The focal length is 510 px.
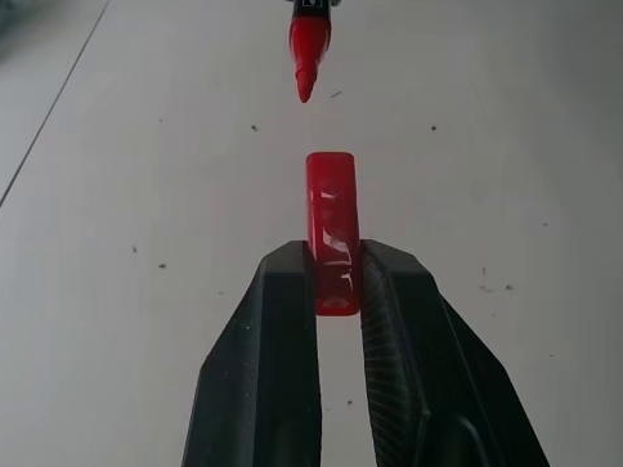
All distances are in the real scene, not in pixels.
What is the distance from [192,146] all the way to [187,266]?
71 mm

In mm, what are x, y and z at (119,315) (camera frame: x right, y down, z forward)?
(-74, 32, 191)

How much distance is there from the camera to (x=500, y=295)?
0.514 feet

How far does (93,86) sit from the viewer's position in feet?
1.014

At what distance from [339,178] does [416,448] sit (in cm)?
5.7

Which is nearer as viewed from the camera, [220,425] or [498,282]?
[220,425]

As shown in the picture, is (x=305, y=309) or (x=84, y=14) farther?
(x=84, y=14)

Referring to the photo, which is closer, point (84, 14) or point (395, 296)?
point (395, 296)

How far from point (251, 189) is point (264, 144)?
26 millimetres

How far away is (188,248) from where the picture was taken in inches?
7.96

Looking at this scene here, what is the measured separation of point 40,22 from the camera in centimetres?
40.4

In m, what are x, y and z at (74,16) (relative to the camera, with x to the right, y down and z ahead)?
(-0.192, -0.177, 0.393)

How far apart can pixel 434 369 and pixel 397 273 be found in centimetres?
1.9

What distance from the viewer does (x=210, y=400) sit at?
0.207ft

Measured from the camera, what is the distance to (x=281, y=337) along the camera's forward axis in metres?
0.068

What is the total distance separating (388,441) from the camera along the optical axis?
0.237 feet

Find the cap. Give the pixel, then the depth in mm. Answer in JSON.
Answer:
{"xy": [332, 230], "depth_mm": 100}

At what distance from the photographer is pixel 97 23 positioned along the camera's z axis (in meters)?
0.372
